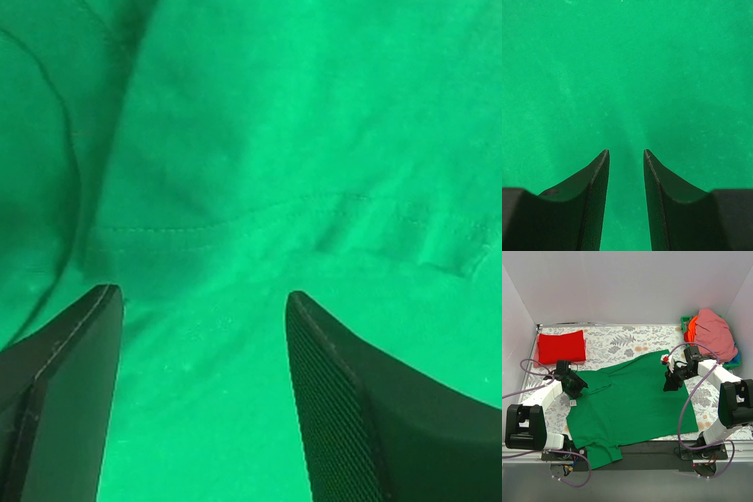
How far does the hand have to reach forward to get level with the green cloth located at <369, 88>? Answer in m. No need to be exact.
0.05

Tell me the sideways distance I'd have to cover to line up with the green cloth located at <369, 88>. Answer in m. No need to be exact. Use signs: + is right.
+0.05

